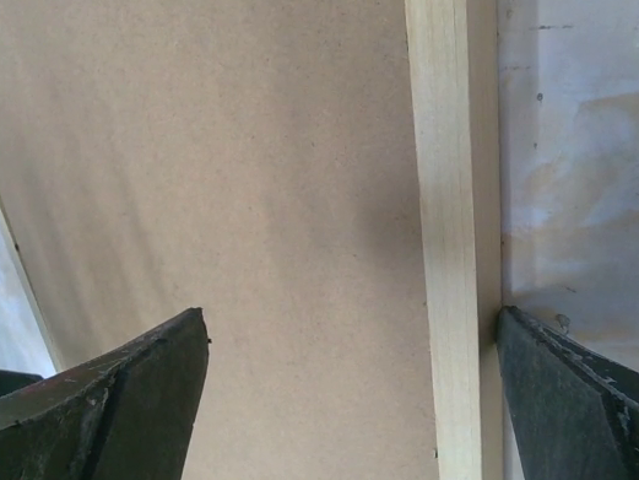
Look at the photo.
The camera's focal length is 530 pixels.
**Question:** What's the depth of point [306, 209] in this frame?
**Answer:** 18.0 centimeters

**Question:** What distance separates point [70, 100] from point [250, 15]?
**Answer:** 13.6 centimeters

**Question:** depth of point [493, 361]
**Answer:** 14.8 centimeters

